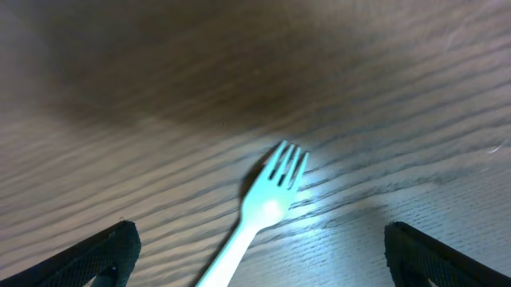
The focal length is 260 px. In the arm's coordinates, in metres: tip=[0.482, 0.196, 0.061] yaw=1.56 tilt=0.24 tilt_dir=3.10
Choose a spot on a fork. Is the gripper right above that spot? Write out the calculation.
Fork: at (270, 195)
Where the gripper would land: (255, 178)
Gap right in the image ≈ 0.009 m
Gap up in the image ≈ -0.011 m
Image right, in the arm's axes = (cos(yaw), sin(yaw)) = (cos(1.56), sin(1.56)) = (0.011, 1.000)
Image up, in the arm's axes = (-sin(yaw), cos(yaw)) = (-1.000, 0.011)
Move = gap right · image right + gap up · image up = 0.009 · (0.011, 1.000) + (-0.011) · (-1.000, 0.011) = (0.011, 0.009) m
Target = tip + move = (0.482, 0.196) + (0.011, 0.009) = (0.493, 0.205) m
Distance to move = √(0.011² + 0.009²) = 0.014 m
Lined up (within 0.02 m)? 0.014 < 0.02, so yes
